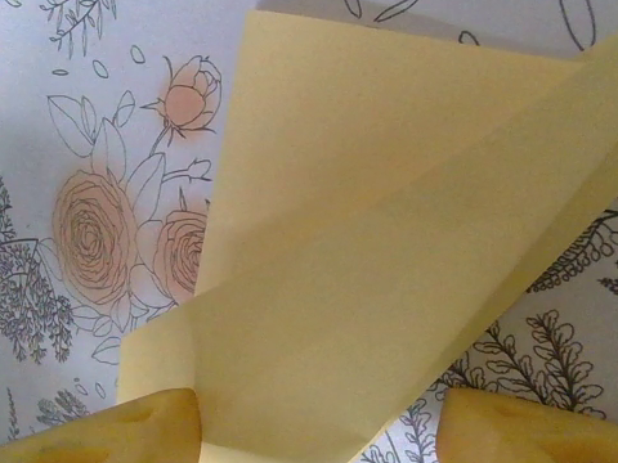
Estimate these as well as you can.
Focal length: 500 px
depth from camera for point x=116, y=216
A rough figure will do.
That's 14 centimetres.

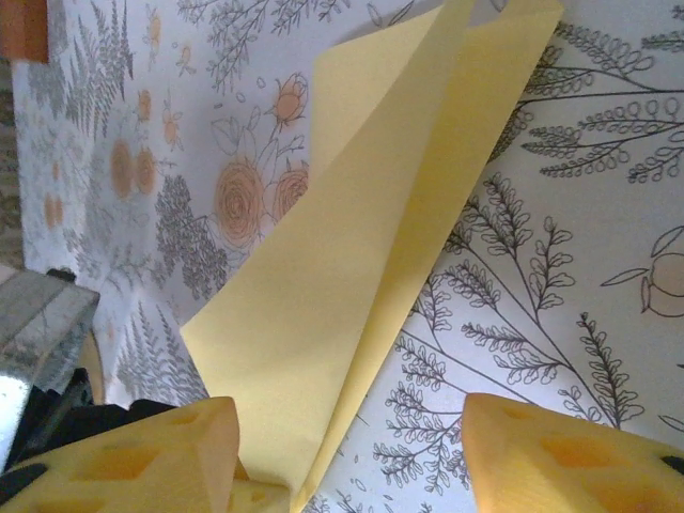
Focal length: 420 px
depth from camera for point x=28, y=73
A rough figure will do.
That's 45 centimetres.

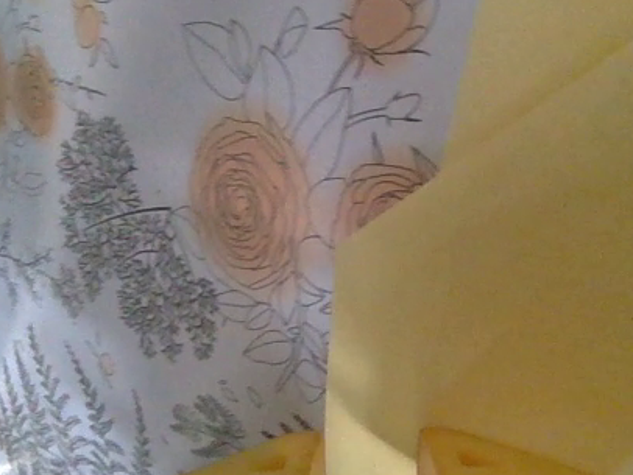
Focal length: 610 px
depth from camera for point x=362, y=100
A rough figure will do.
That's 11 centimetres.

